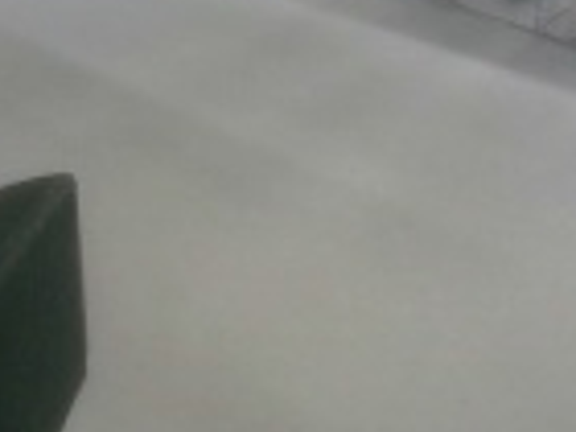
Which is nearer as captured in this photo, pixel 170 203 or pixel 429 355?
pixel 429 355

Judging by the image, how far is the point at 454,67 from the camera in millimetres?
308

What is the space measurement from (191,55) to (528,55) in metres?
0.122

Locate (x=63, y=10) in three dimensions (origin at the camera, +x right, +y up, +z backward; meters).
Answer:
(-0.093, 0.085, -0.367)

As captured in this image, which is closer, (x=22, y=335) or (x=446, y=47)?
(x=22, y=335)

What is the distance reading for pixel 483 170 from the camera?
26.2 cm

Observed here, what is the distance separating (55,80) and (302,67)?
0.090 m

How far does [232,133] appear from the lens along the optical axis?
288 millimetres

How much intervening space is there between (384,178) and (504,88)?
62 mm

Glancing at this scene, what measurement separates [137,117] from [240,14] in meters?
0.076

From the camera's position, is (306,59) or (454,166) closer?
(454,166)

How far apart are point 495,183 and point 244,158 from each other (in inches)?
3.01

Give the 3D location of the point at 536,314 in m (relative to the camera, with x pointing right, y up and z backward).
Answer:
(0.060, -0.024, -0.217)

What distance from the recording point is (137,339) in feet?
0.731

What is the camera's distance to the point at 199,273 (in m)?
0.239

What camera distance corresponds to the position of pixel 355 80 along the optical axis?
0.307 metres

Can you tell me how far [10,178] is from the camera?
11.00 inches

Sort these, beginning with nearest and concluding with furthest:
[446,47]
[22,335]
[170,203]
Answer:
[22,335], [170,203], [446,47]

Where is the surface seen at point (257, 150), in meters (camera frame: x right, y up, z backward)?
(-0.010, 0.021, -0.279)

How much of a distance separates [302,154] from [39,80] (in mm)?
111

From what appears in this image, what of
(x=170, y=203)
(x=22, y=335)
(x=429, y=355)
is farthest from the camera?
(x=170, y=203)

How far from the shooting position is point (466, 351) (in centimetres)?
21.0

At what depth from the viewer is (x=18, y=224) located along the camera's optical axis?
8.7 centimetres
